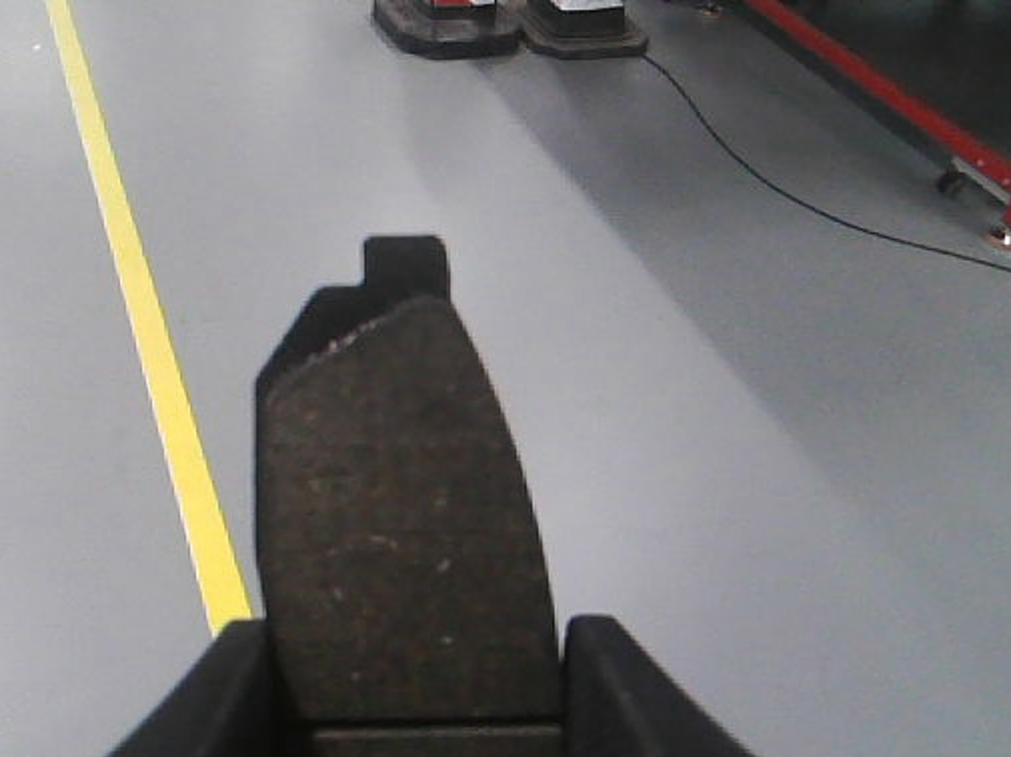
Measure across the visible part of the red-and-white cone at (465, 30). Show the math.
Real size ≈ 37.7 cm
Edges: (383, 30), (519, 30)
Size in pixels = 519 − 383 = 136 px
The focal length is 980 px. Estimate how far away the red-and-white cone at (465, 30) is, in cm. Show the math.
Distance from the camera = focal length × real size ÷ size in pixels = 980 × 37.7 ÷ 136 = 271.7 cm
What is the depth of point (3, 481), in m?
1.435
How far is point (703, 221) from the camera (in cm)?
220.2
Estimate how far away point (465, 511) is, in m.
0.126
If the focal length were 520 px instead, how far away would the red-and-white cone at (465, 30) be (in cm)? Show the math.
Distance from the camera = focal length × real size ÷ size in pixels = 520 × 37.7 ÷ 136 = 144.1 cm
